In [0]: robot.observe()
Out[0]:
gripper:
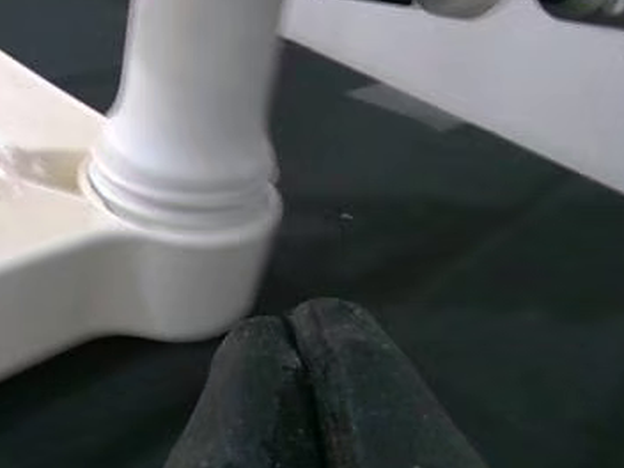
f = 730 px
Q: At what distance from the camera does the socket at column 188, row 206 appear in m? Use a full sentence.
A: The z-distance from the camera to the socket at column 188, row 206 is 0.192m.
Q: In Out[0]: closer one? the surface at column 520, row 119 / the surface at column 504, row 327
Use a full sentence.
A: Of the two, the surface at column 520, row 119 and the surface at column 504, row 327, the one nearest the camera is the surface at column 504, row 327.
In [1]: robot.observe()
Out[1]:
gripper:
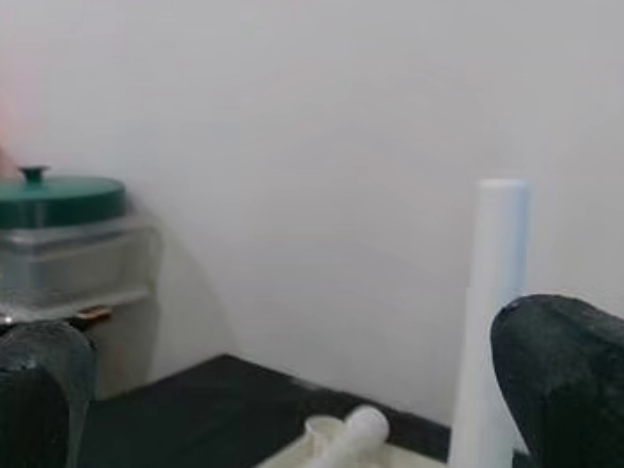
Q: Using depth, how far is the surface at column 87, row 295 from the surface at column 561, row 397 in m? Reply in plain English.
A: Straight-line distance, the surface at column 87, row 295 to the surface at column 561, row 397: 1.122m.
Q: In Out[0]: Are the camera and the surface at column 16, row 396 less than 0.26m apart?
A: Yes.
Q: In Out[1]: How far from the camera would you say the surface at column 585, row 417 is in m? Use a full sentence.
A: The surface at column 585, row 417 lies at roughly 0.079m from the camera.
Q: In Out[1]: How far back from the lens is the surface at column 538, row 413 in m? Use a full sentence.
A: Looking through the camera, the surface at column 538, row 413 is about 0.089m away.
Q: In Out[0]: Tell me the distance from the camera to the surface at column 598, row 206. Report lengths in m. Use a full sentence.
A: The distance between the lens and the surface at column 598, row 206 is 0.365m.
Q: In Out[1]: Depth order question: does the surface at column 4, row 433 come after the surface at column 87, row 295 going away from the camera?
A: No.
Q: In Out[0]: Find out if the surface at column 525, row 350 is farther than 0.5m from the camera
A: No.
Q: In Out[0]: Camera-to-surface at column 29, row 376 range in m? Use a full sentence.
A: Measured from the camera, the surface at column 29, row 376 is 0.187m away.
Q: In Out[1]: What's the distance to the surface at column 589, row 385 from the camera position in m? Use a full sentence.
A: Relative to the camera, the surface at column 589, row 385 sits at a depth of 0.079m.
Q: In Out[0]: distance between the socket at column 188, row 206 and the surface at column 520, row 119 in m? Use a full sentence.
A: A string stretched from the socket at column 188, row 206 to the surface at column 520, row 119 would measure 0.267m.
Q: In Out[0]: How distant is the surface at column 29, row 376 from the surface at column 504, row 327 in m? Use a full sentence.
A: The actual distance between the surface at column 504, row 327 and the surface at column 29, row 376 is close to 0.159m.
